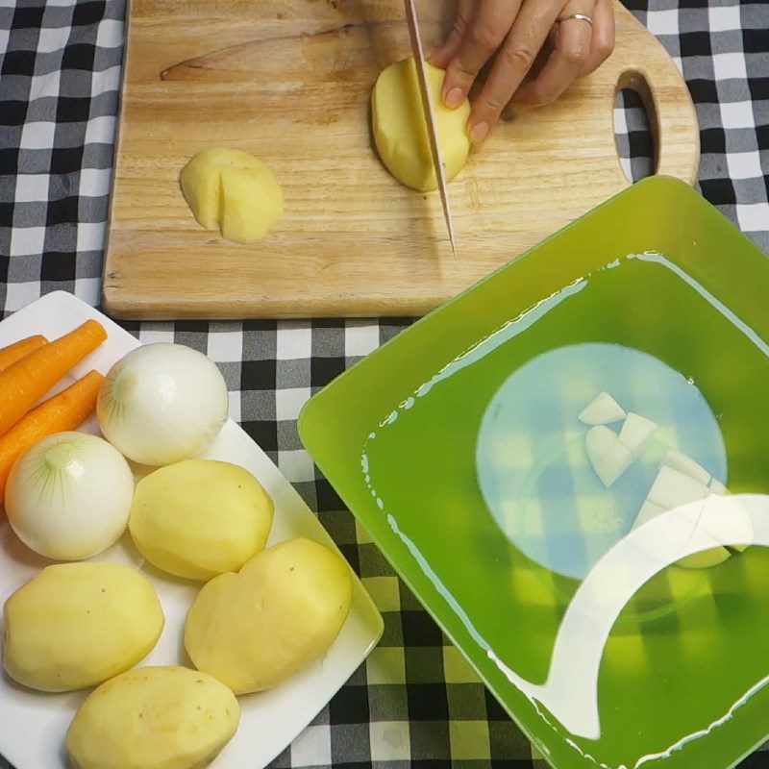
camera range to the peeled potato located at column 269, row 616: 72 cm
the cutting board handle hole z-depth: 93 cm
the white onion located at column 162, row 404 camera distance: 76 cm
spatial distance the surface at column 638, row 558 to the peeled potato located at column 269, row 616: 21 cm
depth difference (the surface at column 453, row 0 farther than the surface at column 401, row 434): 13 cm
the surface at column 768, row 562 distance from viewpoint: 77 cm
